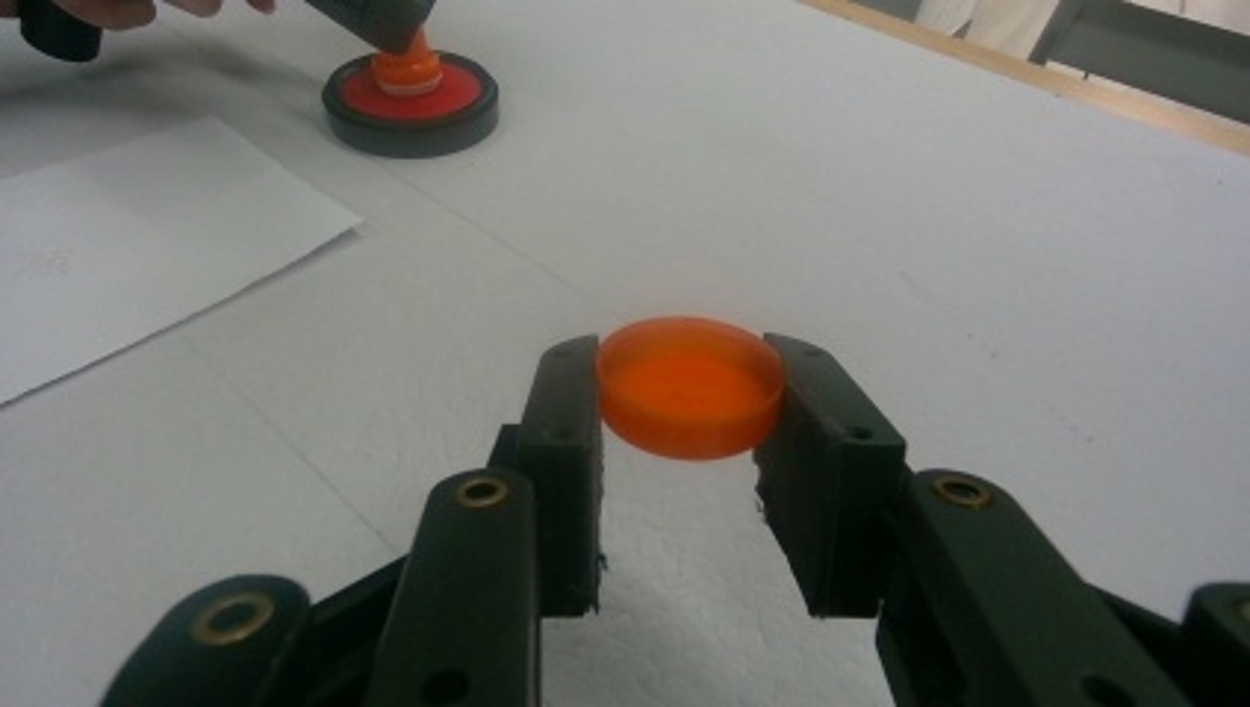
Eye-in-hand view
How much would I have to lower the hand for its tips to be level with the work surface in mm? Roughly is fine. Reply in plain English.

The tool tip's height over the work surface is 51 mm.

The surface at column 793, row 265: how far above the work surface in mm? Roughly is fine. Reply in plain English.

Measured up from the work surface, the surface at column 793, row 265 is at 0 mm.

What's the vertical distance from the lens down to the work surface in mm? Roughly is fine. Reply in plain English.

The camera is 138 mm above the work surface.

